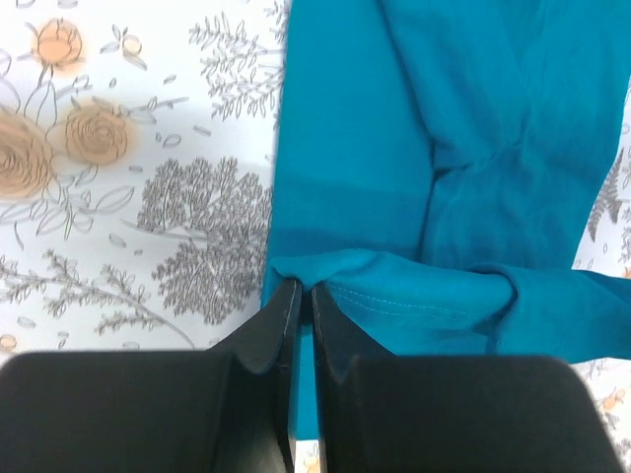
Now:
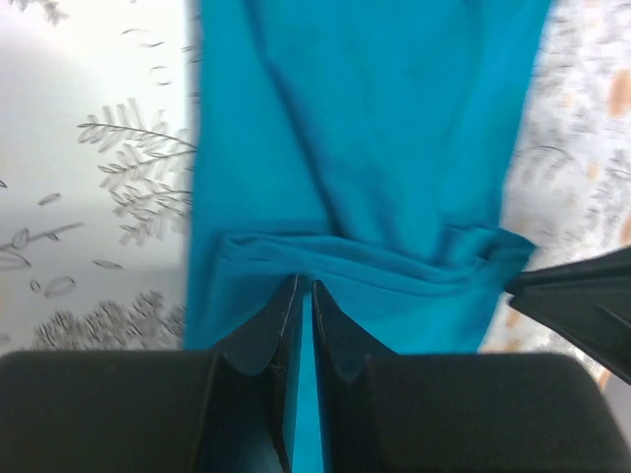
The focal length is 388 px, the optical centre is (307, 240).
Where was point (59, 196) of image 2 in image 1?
[176, 78]
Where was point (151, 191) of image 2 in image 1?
[234, 80]
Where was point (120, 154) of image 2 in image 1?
[214, 51]
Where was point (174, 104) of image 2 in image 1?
[252, 16]
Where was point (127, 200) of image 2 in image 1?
[217, 85]
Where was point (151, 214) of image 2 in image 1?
[233, 97]
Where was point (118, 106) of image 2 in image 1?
[215, 17]
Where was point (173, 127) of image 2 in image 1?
[251, 33]
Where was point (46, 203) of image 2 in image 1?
[168, 82]
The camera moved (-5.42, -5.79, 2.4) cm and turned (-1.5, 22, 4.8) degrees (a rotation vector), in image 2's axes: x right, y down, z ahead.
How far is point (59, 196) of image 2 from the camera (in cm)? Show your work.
Match in image 1: (176, 78)
Lens distortion: small
Corrected for the turn = (176, 78) rotated by (1.5, -22, -4.8) degrees = (-49, 44)
Disparity in y = 44 − 196 = -152 px
Pixels from centre = 44 − 240 = -196 px
Depth = (focal length × move down − pixels from centre × move ahead) / disparity = (388 × (-5.79) − (-196) × 2.4) / (-152) = (-2246.52 − (-470.4)) / (-152) = -1776.12 / (-152) = 11.7 cm
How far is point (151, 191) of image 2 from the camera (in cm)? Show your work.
Match in image 1: (234, 80)
Lens distortion: small
Corrected for the turn = (234, 80) rotated by (1.5, -22, -4.8) degrees = (39, 53)
Disparity in y = 53 − 191 = -138 px
Pixels from centre = 53 − 240 = -187 px
Depth = (focal length × move down − pixels from centre × move ahead) / disparity = (388 × (-5.79) − (-187) × 2.4) / (-138) = (-2246.52 − (-448.8)) / (-138) = -1797.72 / (-138) = 13.0 cm
